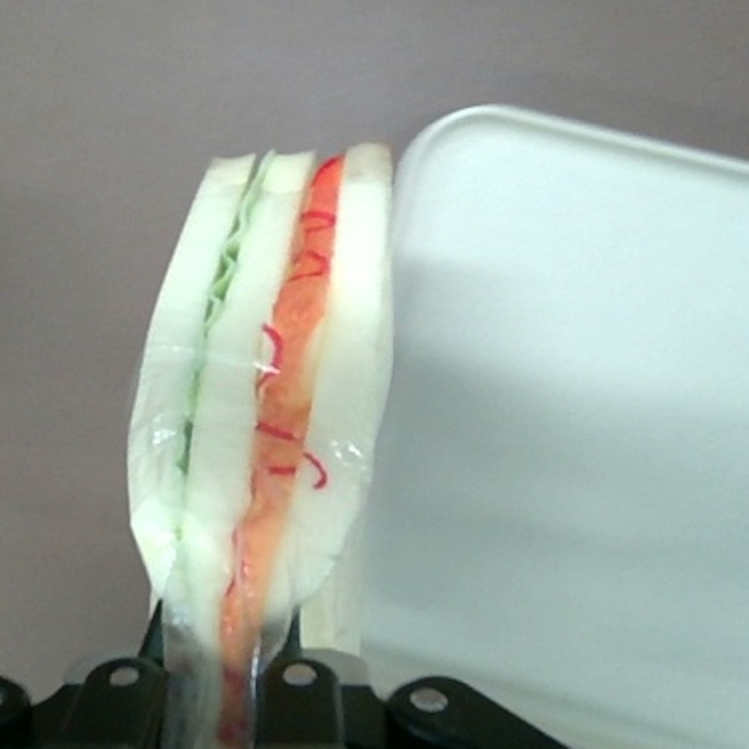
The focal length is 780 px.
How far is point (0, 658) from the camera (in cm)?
39.8
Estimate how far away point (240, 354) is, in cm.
14.3
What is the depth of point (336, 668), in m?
0.13
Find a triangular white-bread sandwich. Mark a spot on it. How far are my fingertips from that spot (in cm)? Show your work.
Where the fingertips would meet: pixel (235, 614), depth ≈ 16.3 cm
Triangular white-bread sandwich: pixel (262, 384), depth ≈ 14.1 cm
Forward = object depth − fingertip depth = 14.1 − 16.3 = -2.2 cm
Right of the fingertips ≈ 0.7 cm
Down from the fingertips ≈ -4.9 cm
Straight-line distance = √(forward² + right² + down²) = √((-2.2)² + 0.7² + (-4.9)²) = 5.4 cm
